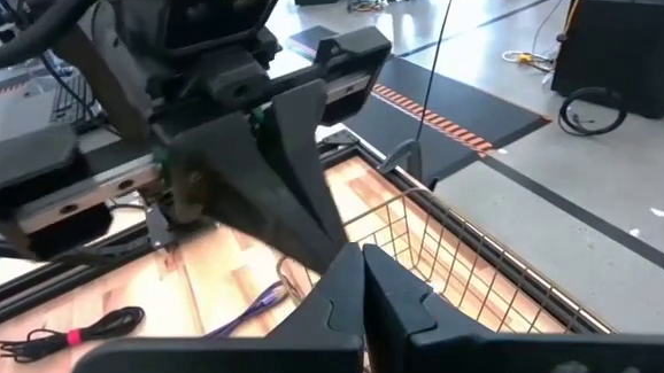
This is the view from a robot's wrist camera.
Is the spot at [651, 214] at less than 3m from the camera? yes
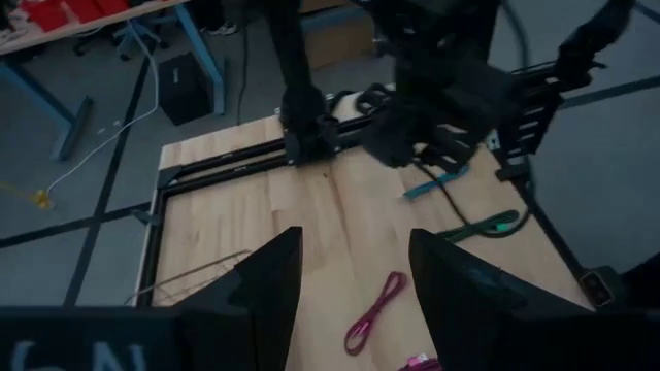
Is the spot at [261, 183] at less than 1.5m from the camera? yes
